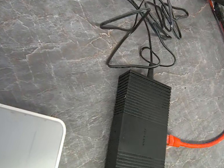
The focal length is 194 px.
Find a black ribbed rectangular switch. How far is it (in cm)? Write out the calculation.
Position in the image: (138, 138)
Edge pixels: (109, 137), (165, 144)
Size in pixels = √((165 - 109)² + (144 - 137)²) = 56 px
Actual size ≈ 6.9 cm
Distance from the camera = focal length · actual size / size in pixels = 194 · 6.9 / 56 = 23.9 cm
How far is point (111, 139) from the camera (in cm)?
21.7
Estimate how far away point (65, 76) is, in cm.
21.7
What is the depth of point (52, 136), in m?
0.18
